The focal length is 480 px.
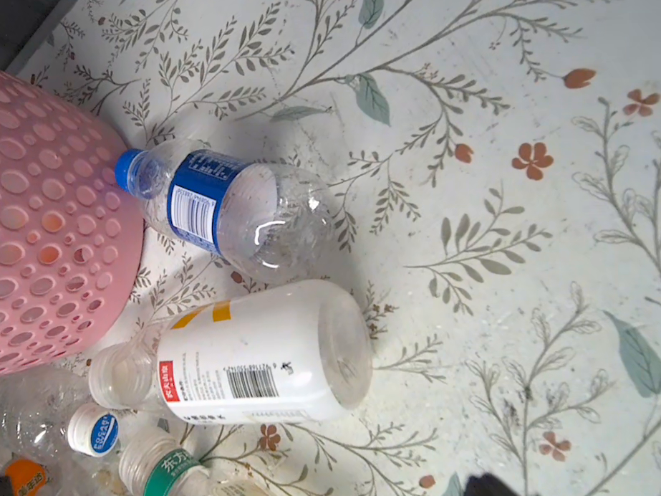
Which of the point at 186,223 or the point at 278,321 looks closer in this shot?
the point at 278,321

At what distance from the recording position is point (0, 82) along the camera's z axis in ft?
0.815

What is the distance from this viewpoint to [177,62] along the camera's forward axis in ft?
1.138

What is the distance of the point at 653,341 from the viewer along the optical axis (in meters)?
0.235

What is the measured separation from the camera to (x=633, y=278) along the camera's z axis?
0.783ft

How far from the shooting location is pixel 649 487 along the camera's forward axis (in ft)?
0.769

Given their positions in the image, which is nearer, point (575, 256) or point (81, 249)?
point (575, 256)

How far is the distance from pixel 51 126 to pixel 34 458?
24.1cm

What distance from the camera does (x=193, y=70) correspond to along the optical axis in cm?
34.0

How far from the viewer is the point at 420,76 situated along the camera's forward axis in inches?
10.90

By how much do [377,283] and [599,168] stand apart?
0.377 ft

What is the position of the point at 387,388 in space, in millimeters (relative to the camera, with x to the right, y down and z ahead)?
(28, 72, 279)

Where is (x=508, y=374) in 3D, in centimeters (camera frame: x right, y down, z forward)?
(8.1, 5.6, 25.6)

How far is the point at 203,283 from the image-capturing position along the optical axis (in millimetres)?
331

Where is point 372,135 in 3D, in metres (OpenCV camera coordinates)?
(0.021, -0.061, 0.286)

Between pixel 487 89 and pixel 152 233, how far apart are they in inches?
9.47

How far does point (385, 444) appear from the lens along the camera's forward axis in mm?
278

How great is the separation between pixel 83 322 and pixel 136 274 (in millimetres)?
50

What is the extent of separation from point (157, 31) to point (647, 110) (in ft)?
1.030

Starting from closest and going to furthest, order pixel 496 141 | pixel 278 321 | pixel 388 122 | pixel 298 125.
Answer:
1. pixel 278 321
2. pixel 496 141
3. pixel 388 122
4. pixel 298 125

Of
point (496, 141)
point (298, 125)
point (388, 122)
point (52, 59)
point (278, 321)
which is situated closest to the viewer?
point (278, 321)

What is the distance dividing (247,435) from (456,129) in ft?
0.706

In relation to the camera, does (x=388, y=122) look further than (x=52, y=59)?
No
